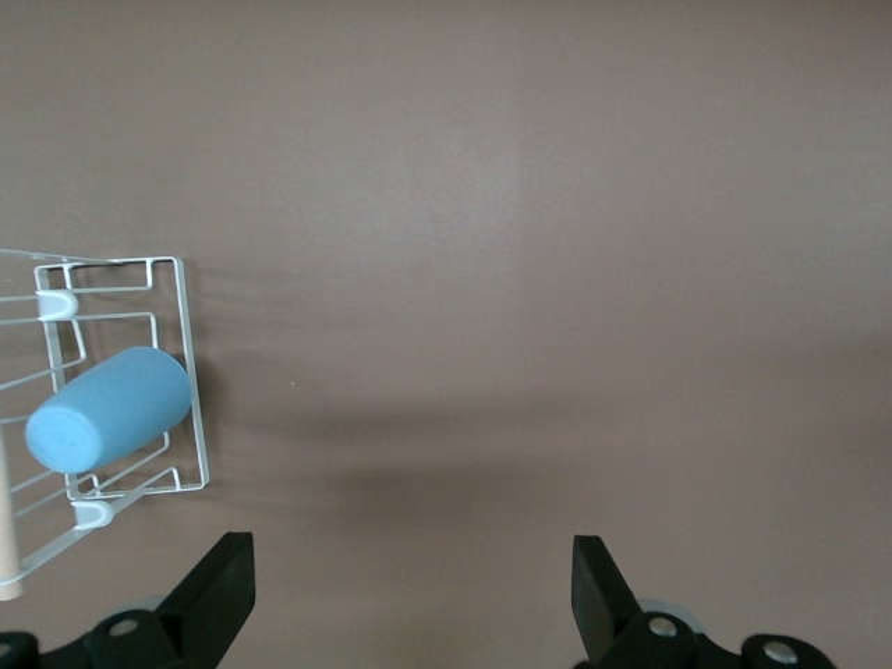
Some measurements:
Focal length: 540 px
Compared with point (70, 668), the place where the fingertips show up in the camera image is higher.
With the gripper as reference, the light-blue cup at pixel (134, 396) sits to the left.
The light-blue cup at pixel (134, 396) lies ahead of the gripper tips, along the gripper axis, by 0.25 m.
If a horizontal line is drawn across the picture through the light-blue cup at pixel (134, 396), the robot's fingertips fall below it.
